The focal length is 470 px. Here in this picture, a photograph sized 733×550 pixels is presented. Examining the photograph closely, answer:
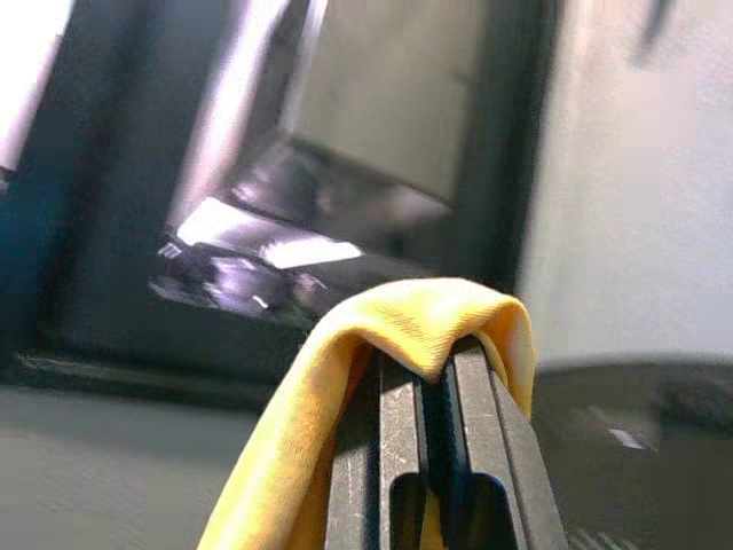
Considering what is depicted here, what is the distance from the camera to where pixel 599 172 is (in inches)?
26.47

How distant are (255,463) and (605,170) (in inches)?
28.16

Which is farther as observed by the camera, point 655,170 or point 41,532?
point 655,170

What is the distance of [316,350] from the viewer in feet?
0.251

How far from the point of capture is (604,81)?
0.702 metres

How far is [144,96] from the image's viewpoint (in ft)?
1.710

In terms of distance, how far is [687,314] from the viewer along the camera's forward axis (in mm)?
523

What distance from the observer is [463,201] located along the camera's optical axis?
2.453 ft

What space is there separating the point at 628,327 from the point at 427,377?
0.596m

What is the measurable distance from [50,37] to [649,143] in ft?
2.345

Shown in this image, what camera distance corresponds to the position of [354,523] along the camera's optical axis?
0.063 metres

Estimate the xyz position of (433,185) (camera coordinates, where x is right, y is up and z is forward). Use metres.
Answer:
(0.110, 0.135, 0.751)

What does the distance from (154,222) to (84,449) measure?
0.776ft

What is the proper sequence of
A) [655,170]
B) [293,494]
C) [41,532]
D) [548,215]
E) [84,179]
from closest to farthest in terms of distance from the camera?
[293,494], [41,532], [84,179], [655,170], [548,215]

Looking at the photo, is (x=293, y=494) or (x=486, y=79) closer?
(x=293, y=494)

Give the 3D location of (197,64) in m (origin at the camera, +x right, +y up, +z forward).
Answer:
(-0.201, 0.245, 0.556)

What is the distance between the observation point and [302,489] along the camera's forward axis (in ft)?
0.234
